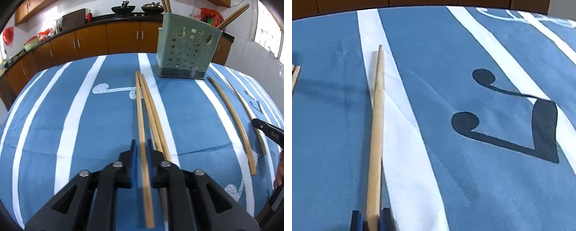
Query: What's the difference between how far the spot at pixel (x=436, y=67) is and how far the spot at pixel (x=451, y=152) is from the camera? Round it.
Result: 7 centimetres
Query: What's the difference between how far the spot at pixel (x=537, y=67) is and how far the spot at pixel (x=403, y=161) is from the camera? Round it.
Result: 11 centimetres
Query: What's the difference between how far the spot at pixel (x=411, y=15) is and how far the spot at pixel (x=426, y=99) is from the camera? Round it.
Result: 13 centimetres
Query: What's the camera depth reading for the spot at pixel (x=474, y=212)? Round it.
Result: 13 centimetres
